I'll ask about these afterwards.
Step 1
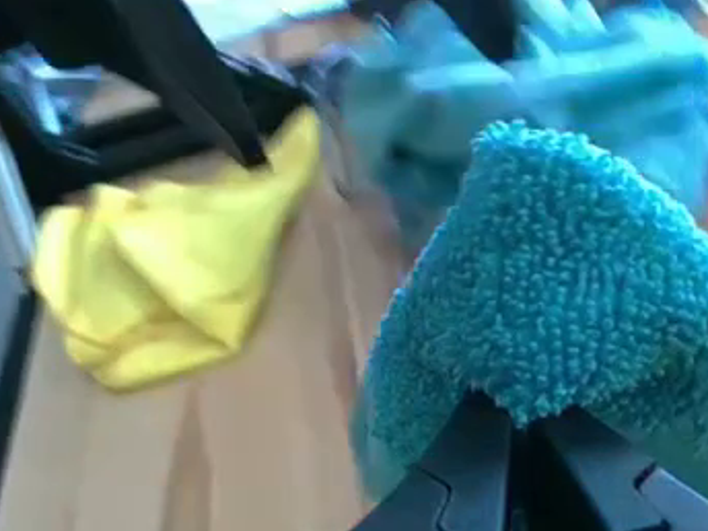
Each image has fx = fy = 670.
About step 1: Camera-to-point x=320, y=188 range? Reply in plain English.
Point x=320, y=188 lies at roughly 54.4 centimeters from the camera.

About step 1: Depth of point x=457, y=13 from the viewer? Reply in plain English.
The estimated depth of point x=457, y=13 from the camera is 14.3 centimeters.

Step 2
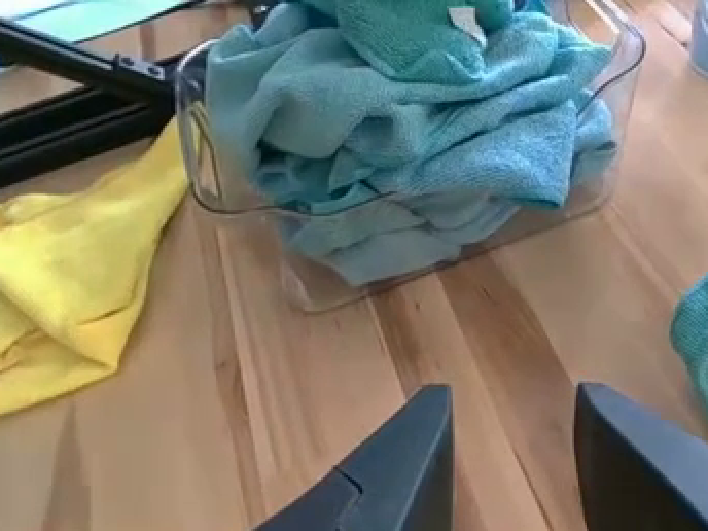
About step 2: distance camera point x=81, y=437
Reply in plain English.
Seen from the camera, point x=81, y=437 lies at a depth of 41.9 centimeters.

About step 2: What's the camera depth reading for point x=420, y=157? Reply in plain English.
The depth of point x=420, y=157 is 32.9 centimeters.

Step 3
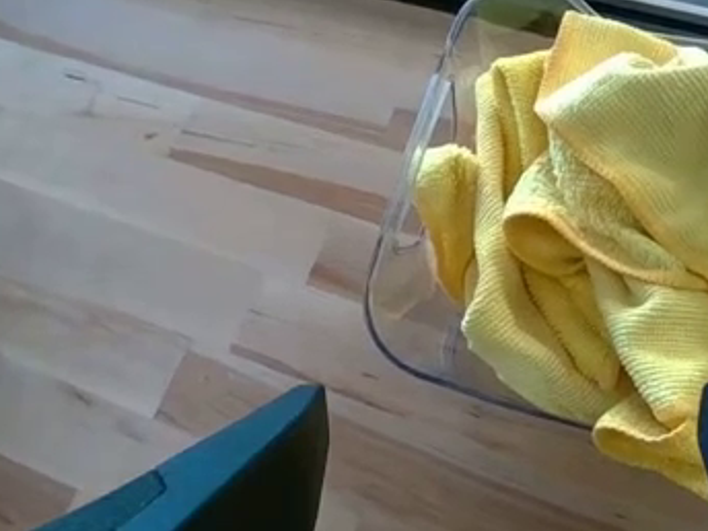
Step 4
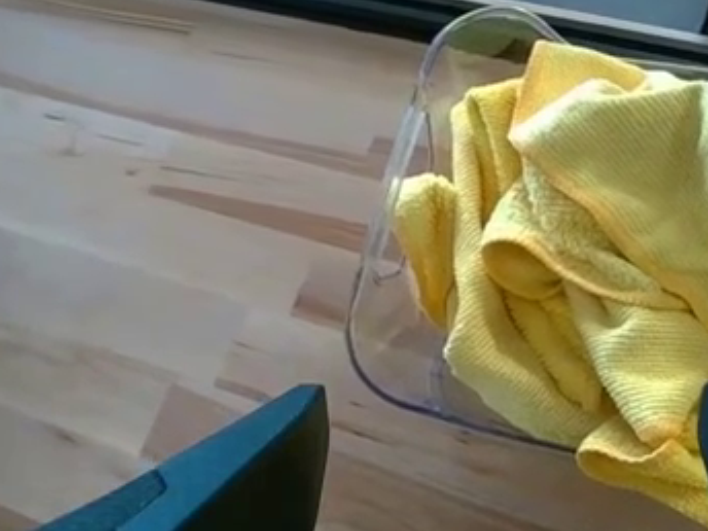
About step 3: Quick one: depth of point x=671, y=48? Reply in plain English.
The depth at point x=671, y=48 is 24.6 centimeters.

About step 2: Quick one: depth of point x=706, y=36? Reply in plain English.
The estimated depth of point x=706, y=36 from the camera is 44.7 centimeters.

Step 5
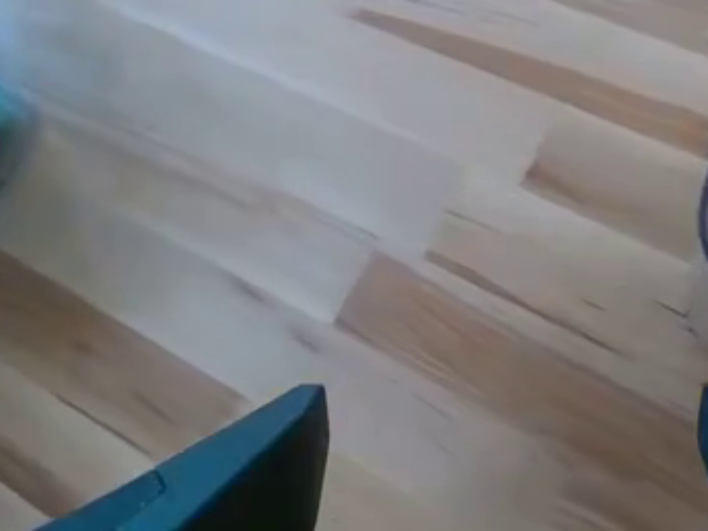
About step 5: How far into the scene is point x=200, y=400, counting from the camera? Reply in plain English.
Point x=200, y=400 appears at a camera distance of 30.4 centimeters.

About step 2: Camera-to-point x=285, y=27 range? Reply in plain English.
From where the picture was taken, point x=285, y=27 is about 38.5 centimeters away.

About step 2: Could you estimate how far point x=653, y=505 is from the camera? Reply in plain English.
Point x=653, y=505 lies at roughly 6.8 centimeters from the camera.

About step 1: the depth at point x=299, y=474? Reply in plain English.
The camera sees point x=299, y=474 at a depth of 38.1 centimeters.

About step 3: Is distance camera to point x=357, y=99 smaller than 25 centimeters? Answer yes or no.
no

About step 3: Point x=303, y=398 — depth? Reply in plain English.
Point x=303, y=398 has a depth from the camera of 9.9 centimeters.

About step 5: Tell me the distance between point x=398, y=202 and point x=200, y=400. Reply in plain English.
From point x=398, y=202 to point x=200, y=400 it is 12.3 centimeters.

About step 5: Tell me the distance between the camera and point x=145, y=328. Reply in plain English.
The distance from the camera to point x=145, y=328 comes out to 32.3 centimeters.

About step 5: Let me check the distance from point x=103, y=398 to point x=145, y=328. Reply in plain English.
The distance of point x=103, y=398 from point x=145, y=328 is about 3.6 centimeters.

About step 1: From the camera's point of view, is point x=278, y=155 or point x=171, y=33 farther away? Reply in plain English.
Of point x=171, y=33 and point x=278, y=155, the one with the larger depth is point x=278, y=155.

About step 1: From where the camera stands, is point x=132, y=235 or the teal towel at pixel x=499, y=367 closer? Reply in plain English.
Comparing point x=132, y=235 and the teal towel at pixel x=499, y=367, the smaller distance from the camera belongs to the teal towel at pixel x=499, y=367.

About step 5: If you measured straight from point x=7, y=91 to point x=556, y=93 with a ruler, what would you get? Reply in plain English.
The straight-line distance between point x=7, y=91 and point x=556, y=93 is 28.8 centimeters.

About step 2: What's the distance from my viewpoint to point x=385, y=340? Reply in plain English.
Measured from the camera, point x=385, y=340 is 40.2 centimeters away.

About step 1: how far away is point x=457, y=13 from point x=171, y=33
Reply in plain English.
Measured in 3D, the distance from point x=171, y=33 to point x=457, y=13 is 5.8 centimeters.

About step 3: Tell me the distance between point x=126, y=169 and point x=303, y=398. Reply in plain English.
Measured in 3D, the distance from point x=126, y=169 to point x=303, y=398 is 34.5 centimeters.

